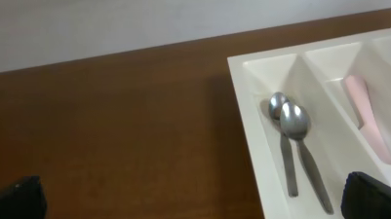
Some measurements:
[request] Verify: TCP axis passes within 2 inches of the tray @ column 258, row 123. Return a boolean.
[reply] false
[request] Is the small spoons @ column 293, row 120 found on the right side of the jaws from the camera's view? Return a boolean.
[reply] true
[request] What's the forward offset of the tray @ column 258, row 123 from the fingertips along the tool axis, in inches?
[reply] Depth-wise, along the approach, the tray @ column 258, row 123 lies in front of the fingers by 7.0 inches.
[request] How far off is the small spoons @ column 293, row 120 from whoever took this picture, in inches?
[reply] Relative to the camera, the small spoons @ column 293, row 120 sits at a depth of 13.5 inches.
